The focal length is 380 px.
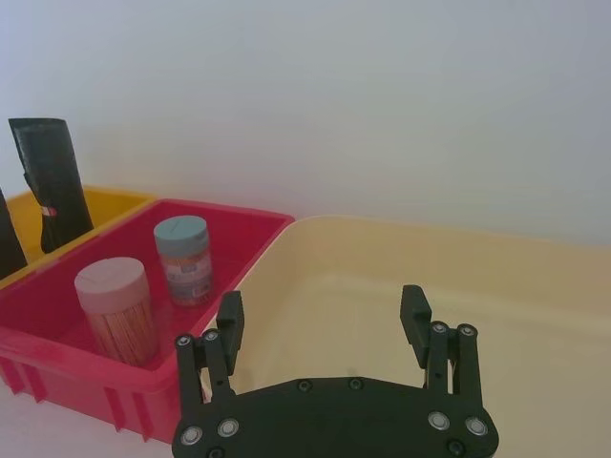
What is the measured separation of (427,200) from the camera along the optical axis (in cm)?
39.8

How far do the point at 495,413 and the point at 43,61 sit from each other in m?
0.627

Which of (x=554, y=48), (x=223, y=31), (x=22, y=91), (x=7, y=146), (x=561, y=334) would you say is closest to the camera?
(x=554, y=48)

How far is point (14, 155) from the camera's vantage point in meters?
0.565

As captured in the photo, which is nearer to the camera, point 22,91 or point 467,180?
point 467,180

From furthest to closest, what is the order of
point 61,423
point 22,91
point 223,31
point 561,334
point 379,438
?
point 22,91 → point 223,31 → point 561,334 → point 61,423 → point 379,438

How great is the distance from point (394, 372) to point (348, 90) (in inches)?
10.51

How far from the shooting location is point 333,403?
109mm

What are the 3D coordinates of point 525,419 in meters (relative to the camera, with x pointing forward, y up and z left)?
(0.274, -0.141, -0.161)

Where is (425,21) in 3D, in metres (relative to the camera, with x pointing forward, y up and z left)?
(0.316, 0.177, -0.100)

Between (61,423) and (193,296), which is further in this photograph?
(193,296)

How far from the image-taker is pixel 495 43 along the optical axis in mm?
308

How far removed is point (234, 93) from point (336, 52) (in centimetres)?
12.6

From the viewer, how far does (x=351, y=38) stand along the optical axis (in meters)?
0.347

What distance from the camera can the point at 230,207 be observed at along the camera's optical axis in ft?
1.434

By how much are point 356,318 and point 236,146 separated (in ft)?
0.790

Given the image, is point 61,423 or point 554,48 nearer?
point 61,423

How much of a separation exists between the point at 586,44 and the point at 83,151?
1.901 feet

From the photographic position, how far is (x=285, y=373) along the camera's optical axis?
31.5 centimetres

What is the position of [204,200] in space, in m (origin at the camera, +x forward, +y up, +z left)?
(0.492, 0.037, 0.134)

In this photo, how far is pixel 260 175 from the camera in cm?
45.3

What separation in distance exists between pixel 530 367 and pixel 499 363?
2.4cm

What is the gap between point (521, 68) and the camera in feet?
1.026
